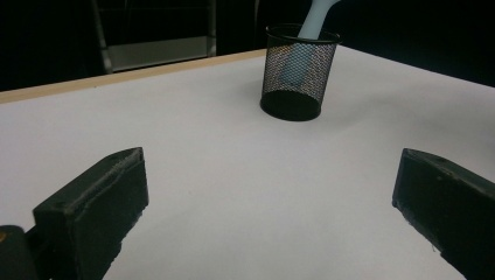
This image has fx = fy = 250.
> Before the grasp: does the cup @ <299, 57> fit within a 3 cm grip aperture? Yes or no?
No.
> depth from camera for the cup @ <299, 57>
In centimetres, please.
27.6 cm.
